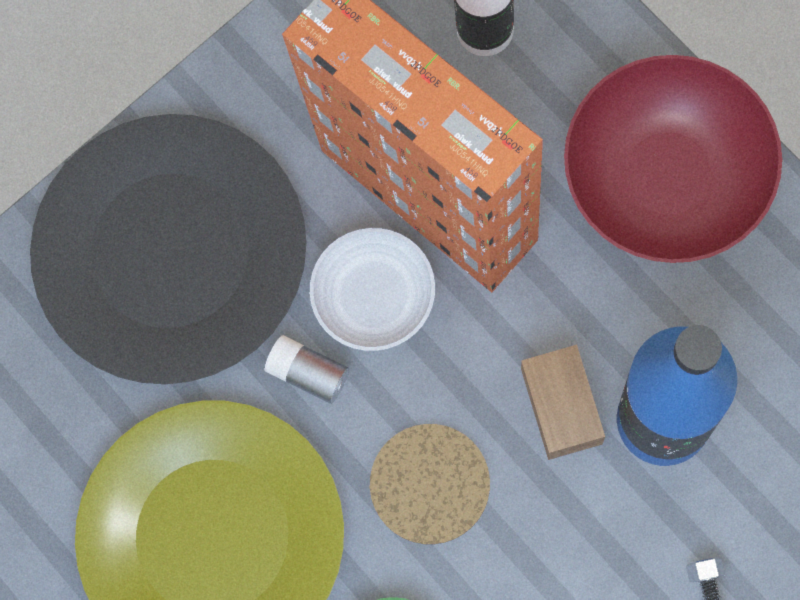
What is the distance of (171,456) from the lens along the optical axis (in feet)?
5.061

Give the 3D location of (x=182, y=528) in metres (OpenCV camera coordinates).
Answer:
(-0.176, 0.184, 1.533)

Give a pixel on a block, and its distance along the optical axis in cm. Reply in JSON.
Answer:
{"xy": [562, 402], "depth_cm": 149.8}

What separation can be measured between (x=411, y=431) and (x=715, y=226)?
0.982 ft

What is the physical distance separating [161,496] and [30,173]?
3.801 ft

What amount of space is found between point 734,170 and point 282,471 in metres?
0.445

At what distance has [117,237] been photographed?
62.58 inches

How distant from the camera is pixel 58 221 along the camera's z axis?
62.50 inches

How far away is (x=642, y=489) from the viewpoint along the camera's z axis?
1522mm

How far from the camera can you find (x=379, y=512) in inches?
60.10

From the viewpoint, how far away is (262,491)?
5.039 ft

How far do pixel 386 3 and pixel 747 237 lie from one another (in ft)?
1.197

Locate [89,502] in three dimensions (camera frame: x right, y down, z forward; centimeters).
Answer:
(-25.0, 16.3, 152.9)

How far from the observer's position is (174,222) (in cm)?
158.9

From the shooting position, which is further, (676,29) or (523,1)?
(676,29)

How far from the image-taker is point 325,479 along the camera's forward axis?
1.521 m

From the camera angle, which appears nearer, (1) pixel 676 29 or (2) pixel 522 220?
(2) pixel 522 220

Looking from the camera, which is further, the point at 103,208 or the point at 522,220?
the point at 103,208
